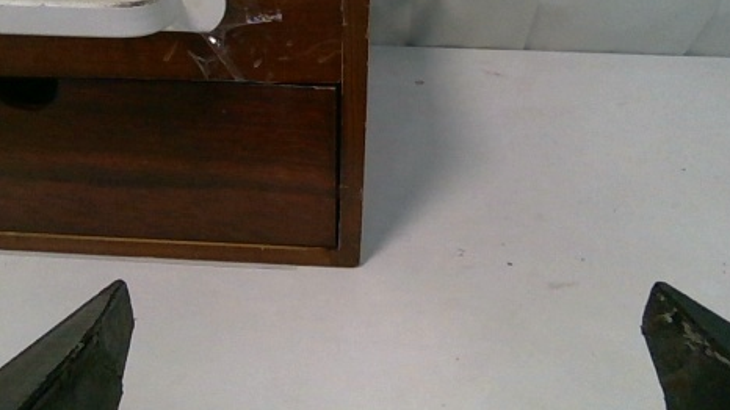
Relative to my fingers, the handle seen at (36, 8) is on my left.
The along-axis distance from the fingertips to the handle seen at (36, 8) works out to 174 mm.
